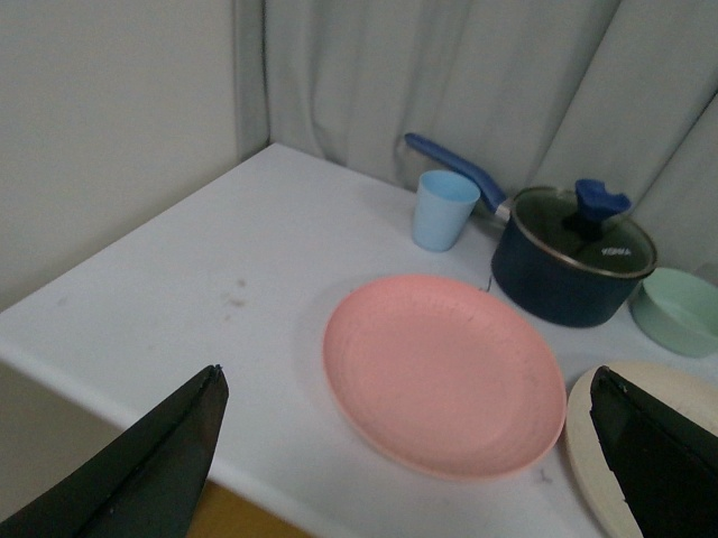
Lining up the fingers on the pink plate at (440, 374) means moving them 0.07 metres right and 0.23 metres down.
